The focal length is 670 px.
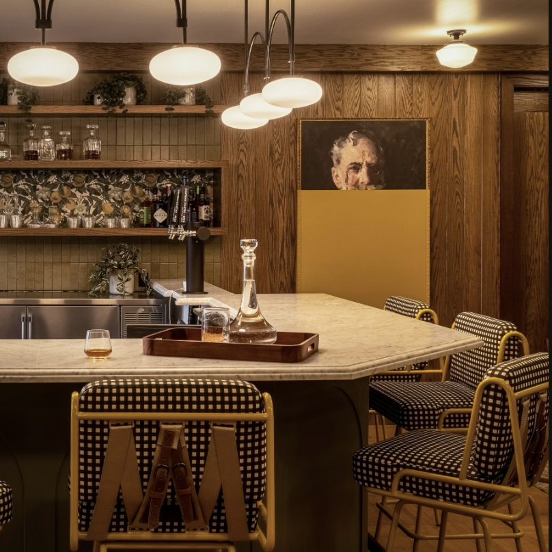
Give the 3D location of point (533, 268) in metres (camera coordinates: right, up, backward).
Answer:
(2.00, 0.06, -5.21)

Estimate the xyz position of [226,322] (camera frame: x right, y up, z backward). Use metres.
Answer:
(-0.16, -0.15, -2.16)

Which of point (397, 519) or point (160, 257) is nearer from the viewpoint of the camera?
point (397, 519)

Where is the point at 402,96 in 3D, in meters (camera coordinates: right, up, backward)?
(0.95, 1.34, -5.04)

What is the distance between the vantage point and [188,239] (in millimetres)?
3896

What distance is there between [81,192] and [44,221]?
35 centimetres

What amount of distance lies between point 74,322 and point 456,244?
2.84m

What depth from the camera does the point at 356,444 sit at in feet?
7.29

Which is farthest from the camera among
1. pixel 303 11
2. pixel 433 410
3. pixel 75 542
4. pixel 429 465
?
pixel 303 11

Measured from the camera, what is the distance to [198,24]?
4.40 meters

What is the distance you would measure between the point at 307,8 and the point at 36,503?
10.6ft

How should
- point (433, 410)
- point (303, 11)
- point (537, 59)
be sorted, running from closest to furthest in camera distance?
point (433, 410) → point (303, 11) → point (537, 59)

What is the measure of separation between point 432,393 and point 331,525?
0.73 meters

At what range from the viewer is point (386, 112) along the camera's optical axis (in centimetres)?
504

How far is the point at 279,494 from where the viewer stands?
6.93 feet

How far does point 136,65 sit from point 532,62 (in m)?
2.88

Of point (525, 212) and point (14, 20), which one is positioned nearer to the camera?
point (14, 20)

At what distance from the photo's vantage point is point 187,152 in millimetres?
5113

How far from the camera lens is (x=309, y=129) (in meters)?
4.97

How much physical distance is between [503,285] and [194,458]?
4.14 meters

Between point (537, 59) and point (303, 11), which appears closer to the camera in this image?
point (303, 11)

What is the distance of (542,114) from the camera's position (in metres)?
5.17

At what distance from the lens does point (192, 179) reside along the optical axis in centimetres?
517
